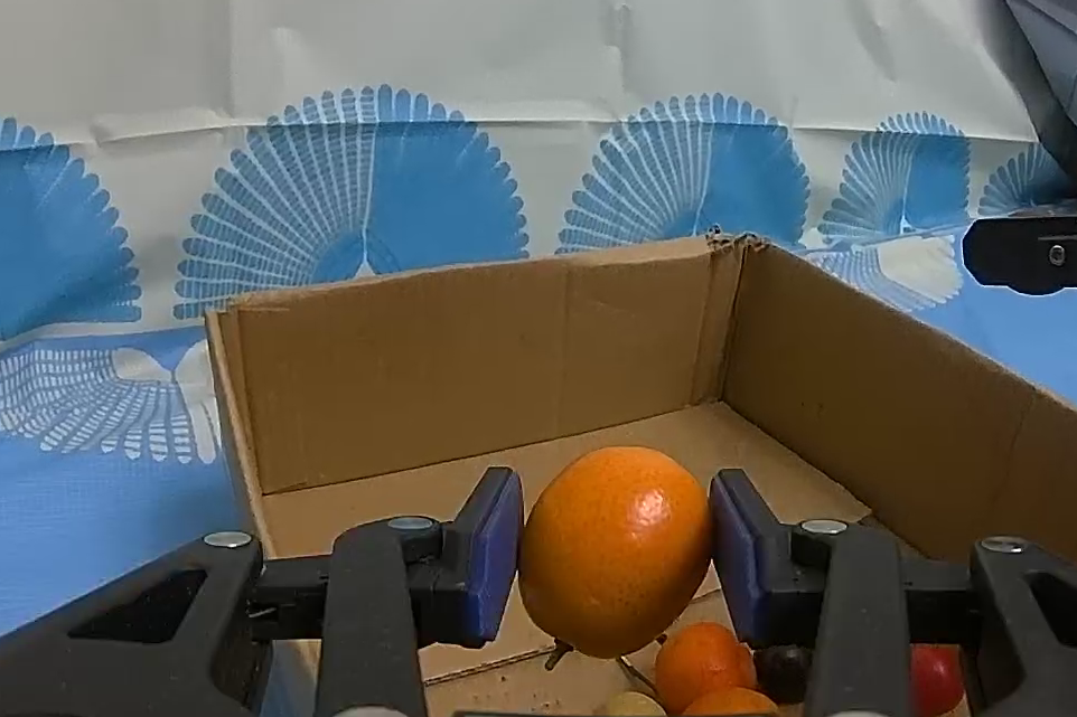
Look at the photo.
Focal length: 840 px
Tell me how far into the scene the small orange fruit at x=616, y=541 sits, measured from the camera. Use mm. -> 135mm.
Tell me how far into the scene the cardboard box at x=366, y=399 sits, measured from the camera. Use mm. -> 378mm.
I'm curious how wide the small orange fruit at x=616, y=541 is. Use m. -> 0.032m.
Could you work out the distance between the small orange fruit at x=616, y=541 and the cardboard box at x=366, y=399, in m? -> 0.271m.
